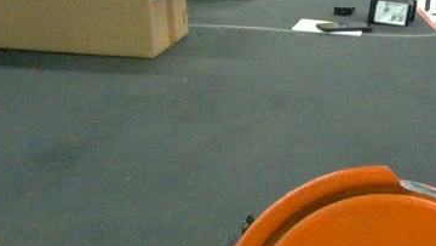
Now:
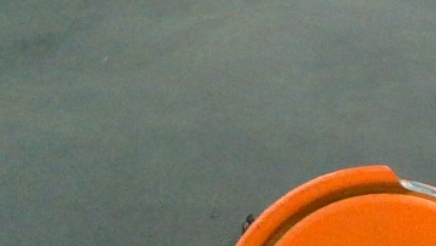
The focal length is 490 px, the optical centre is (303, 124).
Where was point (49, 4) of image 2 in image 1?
[69, 104]
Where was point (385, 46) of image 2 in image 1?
[422, 161]
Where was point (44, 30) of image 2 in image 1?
[64, 138]
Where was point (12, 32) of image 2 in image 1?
[31, 139]
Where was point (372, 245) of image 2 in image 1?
moved
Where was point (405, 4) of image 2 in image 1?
[435, 106]
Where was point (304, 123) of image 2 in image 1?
out of view
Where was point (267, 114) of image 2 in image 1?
out of view
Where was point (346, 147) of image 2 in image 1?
out of view
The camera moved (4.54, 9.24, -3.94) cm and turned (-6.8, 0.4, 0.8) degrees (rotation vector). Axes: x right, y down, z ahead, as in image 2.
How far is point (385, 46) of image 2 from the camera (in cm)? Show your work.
Match in image 1: (422, 161)
Lens distortion: small
Corrected for the turn = (422, 161) rotated by (6.8, -0.4, -0.8) degrees = (418, 101)
Disparity in y = 101 − 46 = 55 px
Pixels from centre = 101 − 124 = -23 px
Depth = (focal length × move down − pixels from centre × move ahead) ÷ disparity = (490 × 9.24 − (-23) × (-3.94)) ÷ 55 = (4527.6 − 90.62) ÷ 55 = 4436.98 ÷ 55 = 80.7 cm
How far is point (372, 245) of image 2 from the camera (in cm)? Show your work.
Match in image 1: it moved, so can't triangulate
Depth by eye ≈ 6.6 cm
